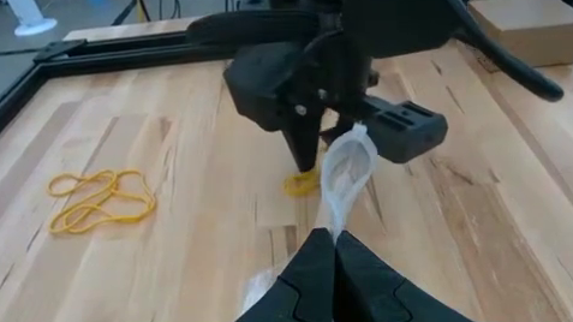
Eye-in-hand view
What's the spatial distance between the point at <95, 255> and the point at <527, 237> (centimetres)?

34 cm

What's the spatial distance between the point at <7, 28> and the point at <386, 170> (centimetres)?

355 cm

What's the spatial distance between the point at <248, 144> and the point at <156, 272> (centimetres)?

16 cm

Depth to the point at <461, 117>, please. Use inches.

16 in

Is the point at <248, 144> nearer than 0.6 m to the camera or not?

yes

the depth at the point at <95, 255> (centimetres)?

32 cm

